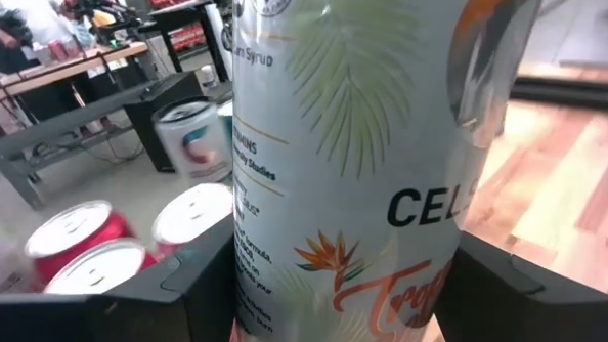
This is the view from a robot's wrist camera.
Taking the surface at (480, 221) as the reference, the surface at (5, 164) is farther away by 1.78m.
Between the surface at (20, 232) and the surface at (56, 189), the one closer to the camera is the surface at (20, 232).
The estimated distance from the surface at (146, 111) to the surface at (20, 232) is 1.15m.
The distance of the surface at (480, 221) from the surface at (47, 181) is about 3.25m.
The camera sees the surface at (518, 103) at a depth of 0.58m.
